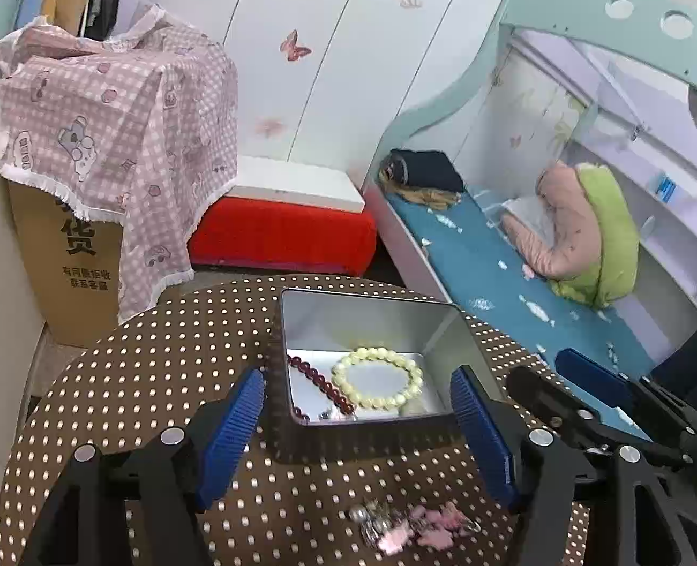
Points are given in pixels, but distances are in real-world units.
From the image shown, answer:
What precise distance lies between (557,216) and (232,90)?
1409mm

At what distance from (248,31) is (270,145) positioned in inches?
20.28

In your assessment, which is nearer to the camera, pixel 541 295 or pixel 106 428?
pixel 106 428

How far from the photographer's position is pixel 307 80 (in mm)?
1152

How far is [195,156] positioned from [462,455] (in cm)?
86.4

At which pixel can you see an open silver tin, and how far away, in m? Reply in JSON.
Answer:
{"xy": [305, 314], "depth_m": 0.229}

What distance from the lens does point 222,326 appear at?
0.254 m

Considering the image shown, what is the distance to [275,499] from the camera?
168 mm

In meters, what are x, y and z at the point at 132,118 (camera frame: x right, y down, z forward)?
(-0.388, -0.294, 0.445)

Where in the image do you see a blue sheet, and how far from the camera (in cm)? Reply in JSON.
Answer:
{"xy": [508, 292], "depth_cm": 106.7}

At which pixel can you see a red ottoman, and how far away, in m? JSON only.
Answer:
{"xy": [283, 239], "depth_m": 1.212}

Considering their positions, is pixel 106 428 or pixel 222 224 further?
pixel 222 224

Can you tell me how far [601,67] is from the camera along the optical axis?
0.868 m

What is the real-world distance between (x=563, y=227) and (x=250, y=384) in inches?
58.32

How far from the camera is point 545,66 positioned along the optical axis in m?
1.227

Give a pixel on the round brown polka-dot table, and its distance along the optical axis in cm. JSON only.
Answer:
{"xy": [155, 356], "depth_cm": 21.1}

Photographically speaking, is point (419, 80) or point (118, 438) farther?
point (419, 80)

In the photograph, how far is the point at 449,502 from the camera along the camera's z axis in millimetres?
192

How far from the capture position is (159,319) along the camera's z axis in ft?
0.772

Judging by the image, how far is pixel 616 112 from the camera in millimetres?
1279

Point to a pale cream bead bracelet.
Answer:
(378, 380)

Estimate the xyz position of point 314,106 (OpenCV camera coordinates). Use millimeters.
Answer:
(-145, -737, 1242)

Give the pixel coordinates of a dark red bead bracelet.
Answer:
[313, 383]
